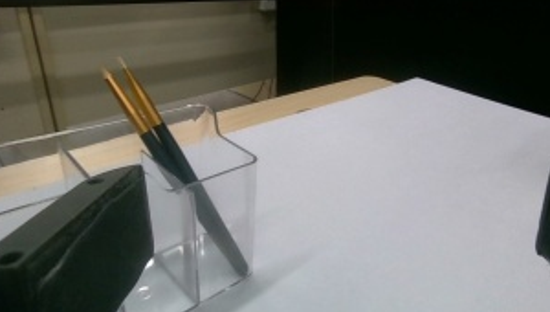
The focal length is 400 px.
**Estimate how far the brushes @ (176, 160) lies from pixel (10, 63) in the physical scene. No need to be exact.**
1308 millimeters

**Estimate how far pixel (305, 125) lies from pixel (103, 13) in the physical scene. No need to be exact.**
1218 millimeters

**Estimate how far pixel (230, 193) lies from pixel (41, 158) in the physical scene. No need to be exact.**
94 millimeters

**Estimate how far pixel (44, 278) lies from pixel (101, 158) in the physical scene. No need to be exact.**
179 millimeters

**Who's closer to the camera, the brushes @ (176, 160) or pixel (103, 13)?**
The brushes @ (176, 160)

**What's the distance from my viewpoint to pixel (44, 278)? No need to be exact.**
54 millimeters

